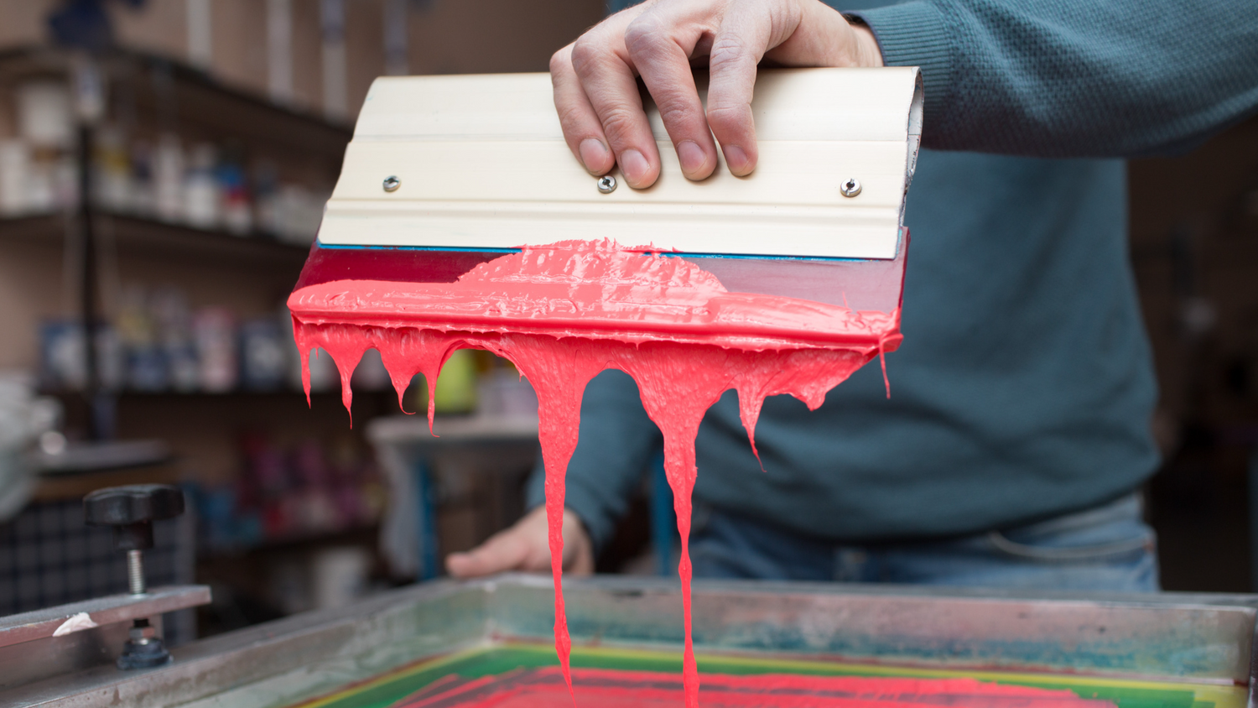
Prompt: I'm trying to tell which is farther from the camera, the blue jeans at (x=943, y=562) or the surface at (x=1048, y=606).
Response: The blue jeans at (x=943, y=562).

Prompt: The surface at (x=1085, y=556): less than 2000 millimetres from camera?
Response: Yes.

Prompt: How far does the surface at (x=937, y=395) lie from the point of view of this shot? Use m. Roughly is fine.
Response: Roughly 0.75 metres.

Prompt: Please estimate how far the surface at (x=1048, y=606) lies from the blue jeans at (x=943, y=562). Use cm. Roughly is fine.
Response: Roughly 16 centimetres.

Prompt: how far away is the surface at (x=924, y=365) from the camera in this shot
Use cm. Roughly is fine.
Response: Roughly 76 centimetres.

